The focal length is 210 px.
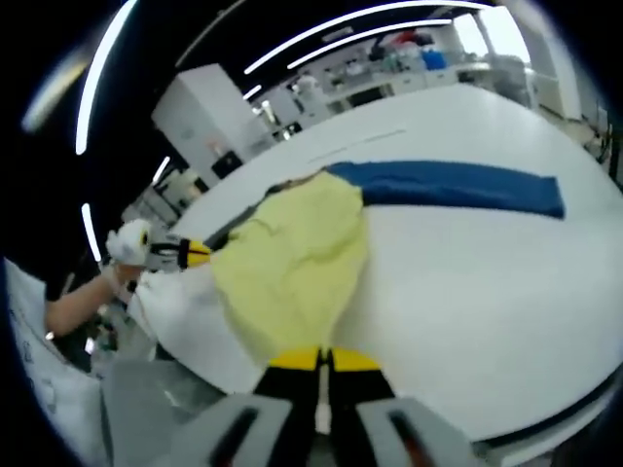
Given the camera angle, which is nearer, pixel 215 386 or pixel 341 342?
pixel 341 342

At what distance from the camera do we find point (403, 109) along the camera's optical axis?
21.09 inches

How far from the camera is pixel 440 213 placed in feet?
0.653

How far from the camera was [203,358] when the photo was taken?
26.2 cm

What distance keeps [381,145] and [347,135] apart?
205 millimetres

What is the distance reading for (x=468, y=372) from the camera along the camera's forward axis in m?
0.103

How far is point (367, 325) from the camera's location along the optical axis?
176 mm

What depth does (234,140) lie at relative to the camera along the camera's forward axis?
2.430 metres

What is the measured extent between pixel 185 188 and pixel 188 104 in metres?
2.812

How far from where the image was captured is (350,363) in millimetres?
88

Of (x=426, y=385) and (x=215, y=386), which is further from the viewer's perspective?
(x=215, y=386)

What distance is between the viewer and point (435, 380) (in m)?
0.115

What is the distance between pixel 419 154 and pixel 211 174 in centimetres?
332.1

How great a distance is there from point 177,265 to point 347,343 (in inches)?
12.25

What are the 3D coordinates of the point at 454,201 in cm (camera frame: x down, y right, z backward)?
(-6.1, 16.9, -21.2)

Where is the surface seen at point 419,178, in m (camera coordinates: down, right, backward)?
(-0.108, 0.148, -0.267)

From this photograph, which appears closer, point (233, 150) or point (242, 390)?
point (242, 390)
